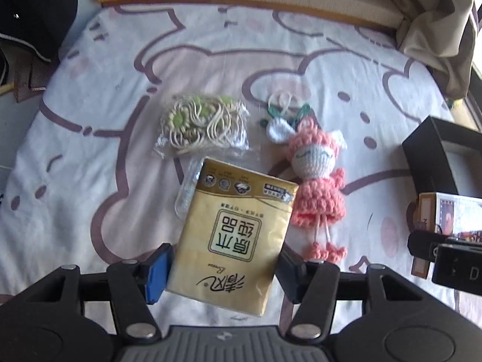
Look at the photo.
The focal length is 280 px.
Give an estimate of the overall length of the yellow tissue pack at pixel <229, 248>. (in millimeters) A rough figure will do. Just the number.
63
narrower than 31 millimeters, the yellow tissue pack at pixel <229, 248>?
no
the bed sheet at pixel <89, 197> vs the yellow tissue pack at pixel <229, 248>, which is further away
bed sheet
